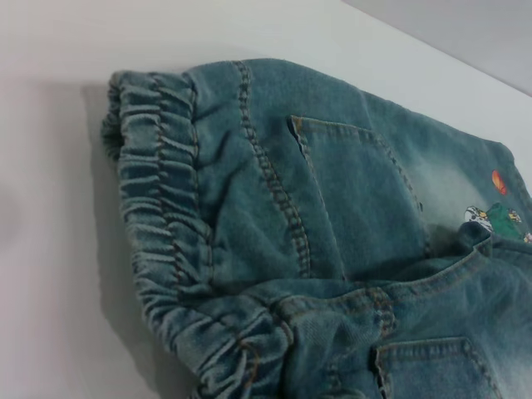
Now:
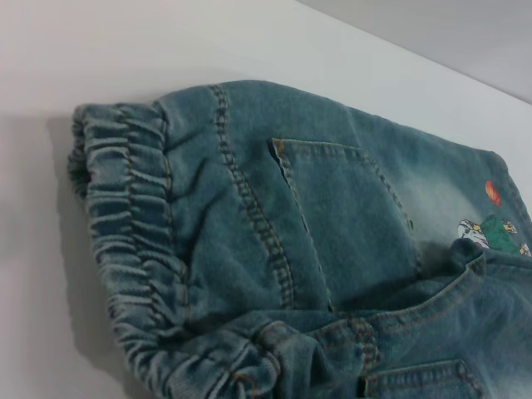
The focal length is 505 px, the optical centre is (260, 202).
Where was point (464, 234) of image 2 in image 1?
[471, 220]
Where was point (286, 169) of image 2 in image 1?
[304, 146]
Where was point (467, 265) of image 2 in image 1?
[474, 247]
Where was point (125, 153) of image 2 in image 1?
[156, 120]
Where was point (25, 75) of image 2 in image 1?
[60, 43]
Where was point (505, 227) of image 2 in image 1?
[510, 216]
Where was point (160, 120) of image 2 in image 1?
[189, 90]
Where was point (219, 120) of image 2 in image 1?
[241, 96]
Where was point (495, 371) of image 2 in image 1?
[497, 351]
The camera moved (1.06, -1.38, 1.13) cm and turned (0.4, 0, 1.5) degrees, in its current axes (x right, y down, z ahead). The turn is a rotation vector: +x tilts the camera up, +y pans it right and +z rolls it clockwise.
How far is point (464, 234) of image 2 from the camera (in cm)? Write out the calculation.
Match in image 1: (471, 220)
Lens distortion: small
Without the rotation = (471, 220) rotated by (-0.4, 0, -1.5) degrees = (471, 218)
Shift in y = 218 − 234 = -16 px
Pixels from centre = 218 − 202 = 16 px
Depth = (focal length × move down − pixels from centre × move ahead) / shift = (505 × (-1.38) − 16 × 1.13) / (-16) = (-696.9 − 18.08) / (-16) = -714.98 / (-16) = 44.7 cm
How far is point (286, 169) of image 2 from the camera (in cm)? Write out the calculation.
Match in image 1: (304, 146)
Lens distortion: small
Without the rotation = (304, 146) rotated by (-0.4, 0, -1.5) degrees = (303, 148)
Shift in y = 148 − 169 = -21 px
Pixels from centre = 148 − 202 = -54 px
Depth = (focal length × move down − pixels from centre × move ahead) / shift = (505 × (-1.38) − (-54) × 1.13) / (-21) = (-696.9 − (-61.02)) / (-21) = -635.88 / (-21) = 30.3 cm
